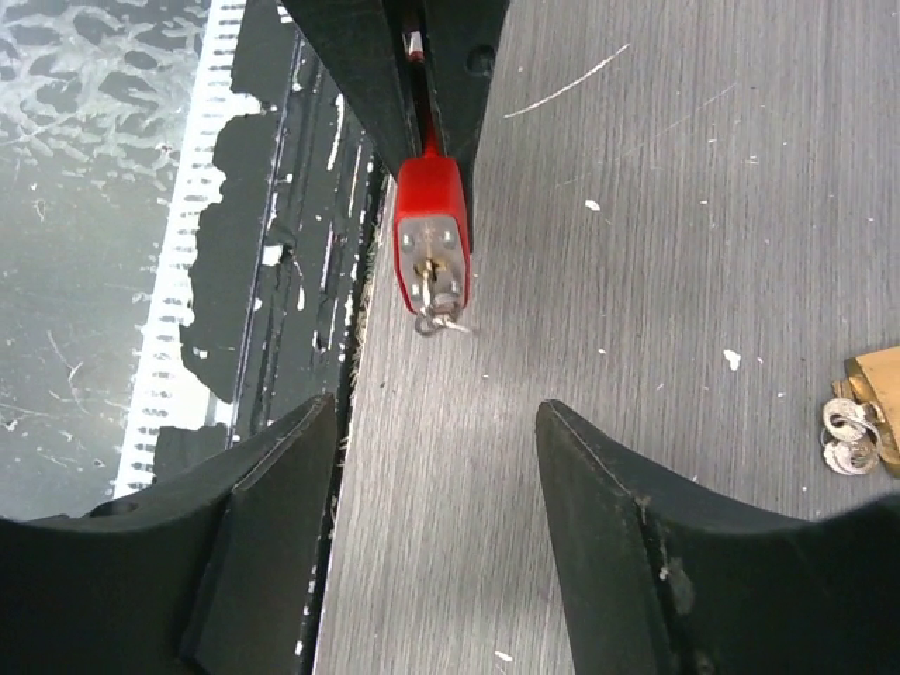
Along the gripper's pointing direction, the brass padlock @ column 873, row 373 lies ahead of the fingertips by 66 millimetres.
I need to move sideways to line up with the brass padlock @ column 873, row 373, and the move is 196 millimetres to the right.
